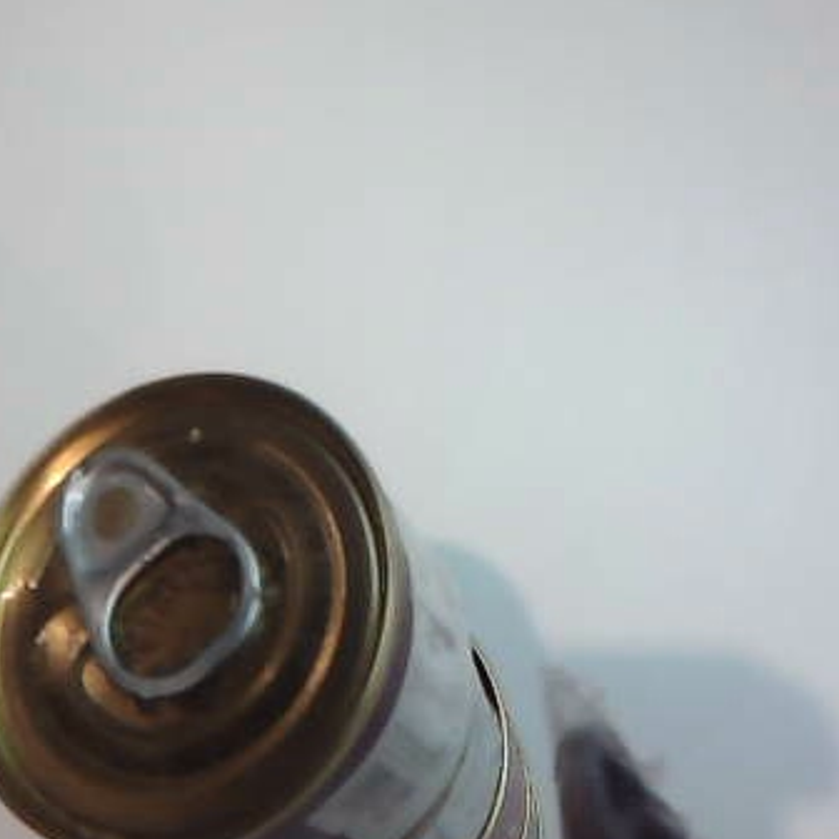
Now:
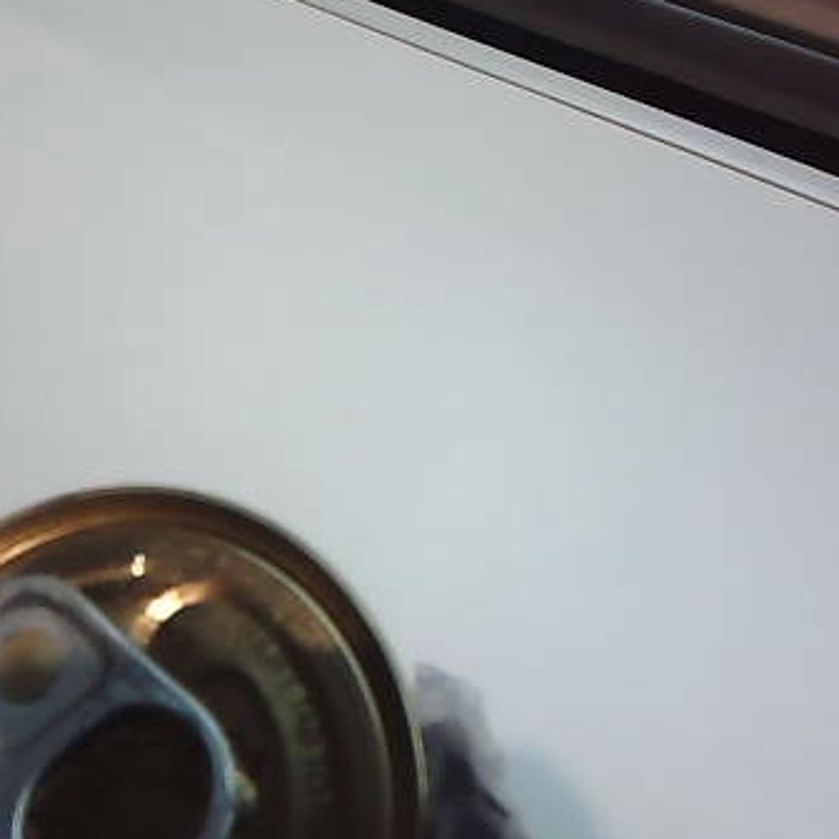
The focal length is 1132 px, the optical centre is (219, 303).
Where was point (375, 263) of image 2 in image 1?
[563, 60]
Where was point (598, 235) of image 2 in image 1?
[818, 5]
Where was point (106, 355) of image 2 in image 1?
[280, 179]
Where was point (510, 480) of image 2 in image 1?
[726, 271]
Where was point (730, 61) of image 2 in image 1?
out of view
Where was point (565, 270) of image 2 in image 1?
[781, 46]
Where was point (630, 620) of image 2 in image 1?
out of view
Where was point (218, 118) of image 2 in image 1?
out of view
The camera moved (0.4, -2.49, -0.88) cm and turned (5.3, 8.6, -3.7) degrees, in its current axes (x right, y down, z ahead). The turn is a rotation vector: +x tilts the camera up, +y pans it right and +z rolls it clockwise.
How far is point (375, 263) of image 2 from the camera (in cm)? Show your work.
In image 1: (563, 60)
Lens distortion: small
Without the rotation = (563, 60) rotated by (-5.3, -8.6, 3.7) degrees = (391, 190)
Parallax in y = 190 - 263 = -73 px
Pixels from centre = 190 - 303 = -113 px
Depth = (focal length · move down - pixels from centre · move ahead) / parallax = (1132 · (-2.49) - (-113) · (-0.88)) / (-73) = (-2818.68 - 99.44) / (-73) = -2918.12 / (-73) = 40.0 cm
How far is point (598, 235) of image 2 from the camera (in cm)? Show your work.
In image 1: (818, 5)
Lens distortion: small
Without the rotation = (818, 5) rotated by (-5.3, -8.6, 3.7) degrees = (620, 161)
Parallax in y = 161 - 235 = -74 px
Pixels from centre = 161 - 303 = -142 px
Depth = (focal length · move down - pixels from centre · move ahead) / parallax = (1132 · (-2.49) - (-142) · (-0.88)) / (-74) = (-2818.68 - 124.96) / (-74) = -2943.64 / (-74) = 39.8 cm
